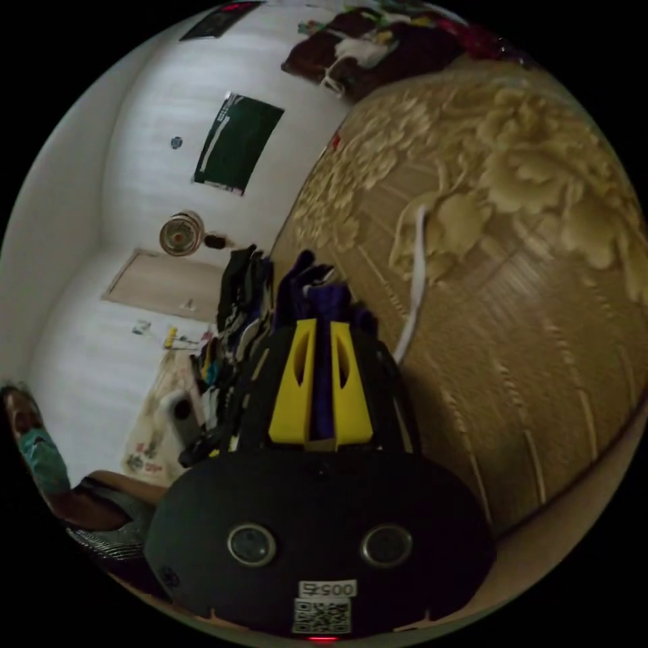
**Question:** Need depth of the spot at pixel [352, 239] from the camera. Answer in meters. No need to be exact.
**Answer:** About 0.30 m.

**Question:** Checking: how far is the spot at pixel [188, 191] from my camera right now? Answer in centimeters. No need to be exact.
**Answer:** About 150 cm.

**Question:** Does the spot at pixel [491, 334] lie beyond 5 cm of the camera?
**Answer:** Yes.

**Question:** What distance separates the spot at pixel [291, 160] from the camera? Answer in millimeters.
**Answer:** About 1558 mm.

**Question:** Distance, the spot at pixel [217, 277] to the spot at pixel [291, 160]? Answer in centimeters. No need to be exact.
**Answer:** About 175 cm.

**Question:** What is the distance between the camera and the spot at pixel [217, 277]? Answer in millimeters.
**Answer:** About 2292 mm.

